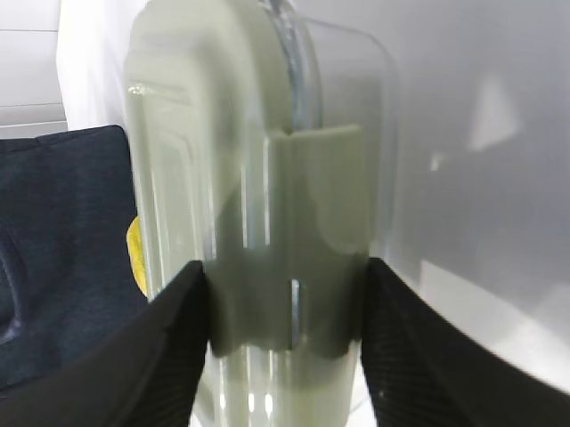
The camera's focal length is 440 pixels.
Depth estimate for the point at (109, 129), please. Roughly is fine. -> It's 44 cm away.
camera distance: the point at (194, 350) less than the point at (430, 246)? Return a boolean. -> True
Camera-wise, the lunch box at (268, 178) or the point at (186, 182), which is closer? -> Going with the lunch box at (268, 178).
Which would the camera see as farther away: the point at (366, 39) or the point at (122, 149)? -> That's the point at (122, 149).
